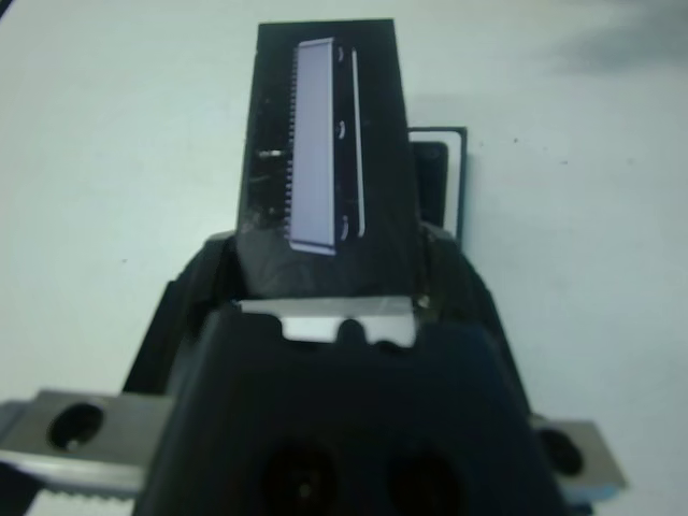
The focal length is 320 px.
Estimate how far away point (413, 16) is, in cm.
25.9
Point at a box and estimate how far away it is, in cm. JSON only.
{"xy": [328, 226], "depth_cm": 9.8}
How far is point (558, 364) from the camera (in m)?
0.168
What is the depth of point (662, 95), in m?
0.192
